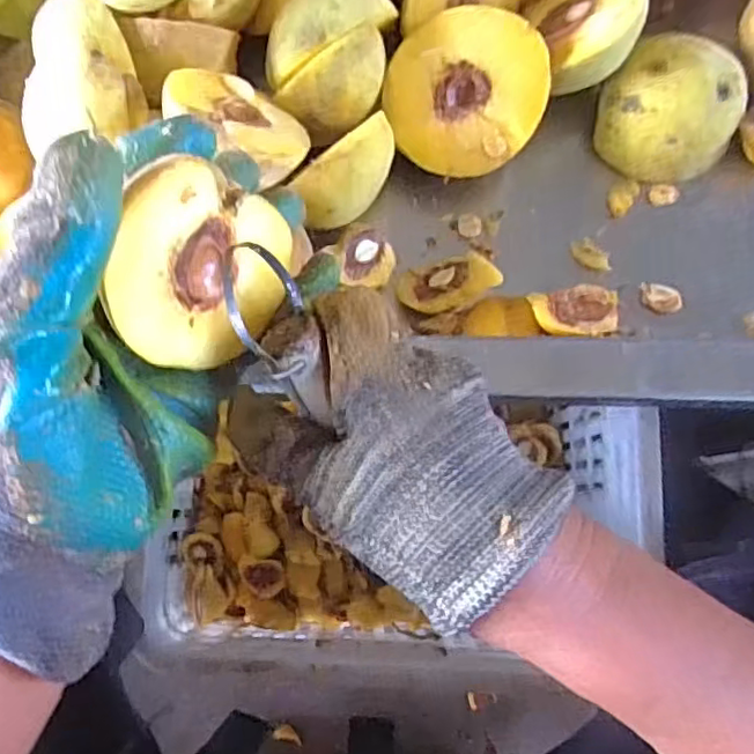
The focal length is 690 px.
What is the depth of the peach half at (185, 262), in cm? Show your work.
Edge pixels: (193, 156), (193, 371)
Real span ≈ 7.1 cm
Span in pixels = 371 - 156 = 215 px
Depth = focal length × real span / span in pixels = 690 × 7.1 / 215 = 22.8 cm
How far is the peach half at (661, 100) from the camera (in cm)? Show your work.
Edge pixels: (596, 106), (747, 106)
Real span ≈ 7.3 cm
Span in pixels = 747 - 596 = 151 px
Depth = focal length × real span / span in pixels = 690 × 7.3 / 151 = 33.4 cm
